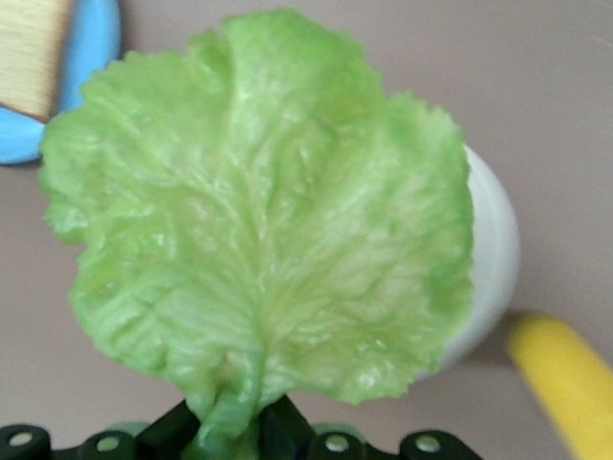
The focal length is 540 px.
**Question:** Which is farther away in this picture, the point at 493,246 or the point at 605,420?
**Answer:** The point at 493,246 is the more distant one.

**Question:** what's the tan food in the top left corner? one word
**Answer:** bread

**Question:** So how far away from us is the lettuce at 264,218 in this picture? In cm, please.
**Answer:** About 12.7 centimeters.

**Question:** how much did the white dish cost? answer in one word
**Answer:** unknown

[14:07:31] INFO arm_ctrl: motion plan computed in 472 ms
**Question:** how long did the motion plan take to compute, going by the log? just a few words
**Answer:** 472 ms

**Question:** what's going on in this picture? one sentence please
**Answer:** a black gripper is holding a green lettuce leaf above a greyish surface, with a round white dish behind it, a piece of bread on something blue at the top left and a yellow object at the lower right.

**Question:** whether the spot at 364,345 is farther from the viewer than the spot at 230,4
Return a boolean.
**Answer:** false

